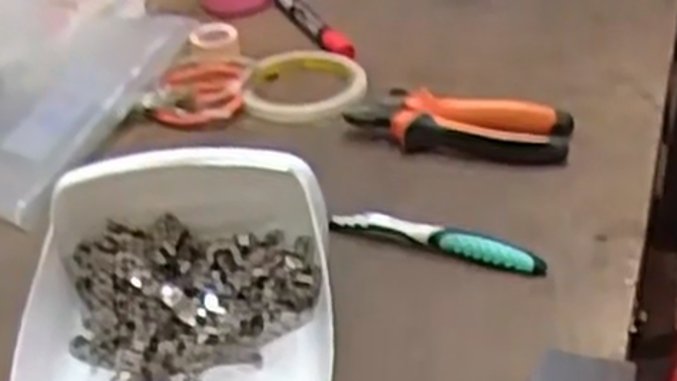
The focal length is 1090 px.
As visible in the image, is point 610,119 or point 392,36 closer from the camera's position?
point 610,119

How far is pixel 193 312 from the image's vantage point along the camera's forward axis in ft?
1.851

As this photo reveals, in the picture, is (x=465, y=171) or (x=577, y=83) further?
(x=577, y=83)

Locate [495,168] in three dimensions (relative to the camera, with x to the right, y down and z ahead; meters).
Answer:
(0.102, -0.014, 0.711)

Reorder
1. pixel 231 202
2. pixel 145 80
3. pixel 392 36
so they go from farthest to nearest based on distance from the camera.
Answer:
pixel 392 36
pixel 145 80
pixel 231 202

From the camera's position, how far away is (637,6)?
90.9 cm

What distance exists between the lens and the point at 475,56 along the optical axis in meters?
0.857

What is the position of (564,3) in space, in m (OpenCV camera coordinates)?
(0.190, -0.157, 0.925)

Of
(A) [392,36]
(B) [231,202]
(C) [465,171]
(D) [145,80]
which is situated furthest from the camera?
(A) [392,36]

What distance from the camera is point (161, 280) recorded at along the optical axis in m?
0.578

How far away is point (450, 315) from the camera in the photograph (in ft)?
1.914

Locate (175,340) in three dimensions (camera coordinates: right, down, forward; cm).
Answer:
(-8.4, 7.7, 55.6)

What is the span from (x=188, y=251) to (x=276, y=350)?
82 mm

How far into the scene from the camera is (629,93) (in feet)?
2.589

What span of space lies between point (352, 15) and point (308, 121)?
0.169m

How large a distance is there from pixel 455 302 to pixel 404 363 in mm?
62

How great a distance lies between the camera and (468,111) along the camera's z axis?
74.1cm

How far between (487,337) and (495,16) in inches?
16.87

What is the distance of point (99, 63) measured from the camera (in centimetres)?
83.0

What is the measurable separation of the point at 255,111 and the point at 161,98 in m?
0.069

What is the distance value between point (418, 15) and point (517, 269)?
0.376 metres

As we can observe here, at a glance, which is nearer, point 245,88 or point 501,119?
point 501,119

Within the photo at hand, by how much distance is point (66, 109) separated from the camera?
2.601ft
